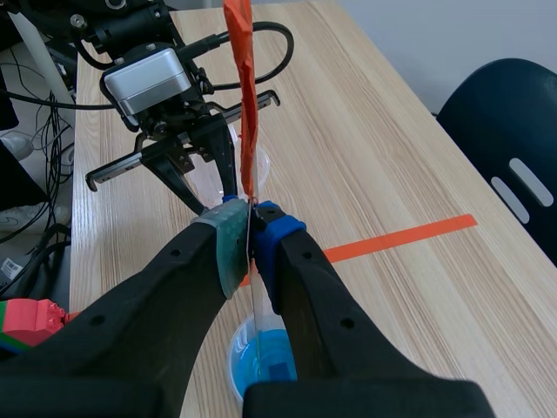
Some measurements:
**Question:** In this picture, how far from the camera is the point at pixel (x=207, y=178), in cm? Reply in plain English.
**Answer:** 46.9 cm.

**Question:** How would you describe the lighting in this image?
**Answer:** Bright and fairly even

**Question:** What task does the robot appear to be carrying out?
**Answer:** Handling a thin, clear item over a cup

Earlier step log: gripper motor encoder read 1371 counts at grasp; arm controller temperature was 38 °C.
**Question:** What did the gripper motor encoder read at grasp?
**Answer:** 1371 counts

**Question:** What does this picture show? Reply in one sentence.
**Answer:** A wrist-camera view of a black gripper holding a thin, clear item with a crumpled orange end above a light wooden table, with a second robot arm, a clear cup with something blue in it, an orange strip of tape and a dark chair in view.

